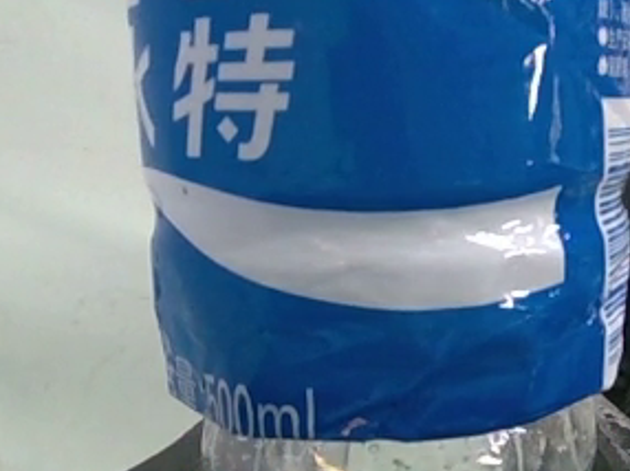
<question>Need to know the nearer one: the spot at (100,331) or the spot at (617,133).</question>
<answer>spot at (617,133)</answer>
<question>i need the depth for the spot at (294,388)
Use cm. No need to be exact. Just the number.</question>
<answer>8</answer>
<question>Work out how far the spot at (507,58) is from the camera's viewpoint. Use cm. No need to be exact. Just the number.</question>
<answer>8</answer>
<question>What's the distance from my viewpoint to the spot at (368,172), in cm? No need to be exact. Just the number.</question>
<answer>8</answer>
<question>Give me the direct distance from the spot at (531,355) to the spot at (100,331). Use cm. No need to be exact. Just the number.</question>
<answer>41</answer>
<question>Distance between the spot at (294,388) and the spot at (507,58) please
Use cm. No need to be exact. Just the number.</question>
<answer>4</answer>
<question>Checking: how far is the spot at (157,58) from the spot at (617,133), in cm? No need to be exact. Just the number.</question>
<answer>5</answer>
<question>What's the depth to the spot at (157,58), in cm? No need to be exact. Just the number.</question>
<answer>9</answer>
